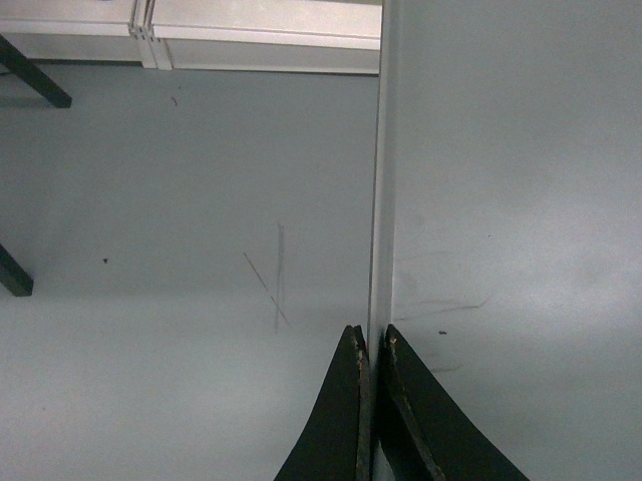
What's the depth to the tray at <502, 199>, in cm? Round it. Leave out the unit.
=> 12
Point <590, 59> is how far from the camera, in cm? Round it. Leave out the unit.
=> 13
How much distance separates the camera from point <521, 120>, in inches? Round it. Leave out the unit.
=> 5
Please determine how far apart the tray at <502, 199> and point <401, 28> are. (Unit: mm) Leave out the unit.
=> 60
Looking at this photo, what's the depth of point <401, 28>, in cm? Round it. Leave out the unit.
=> 12
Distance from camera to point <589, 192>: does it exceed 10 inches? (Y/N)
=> N
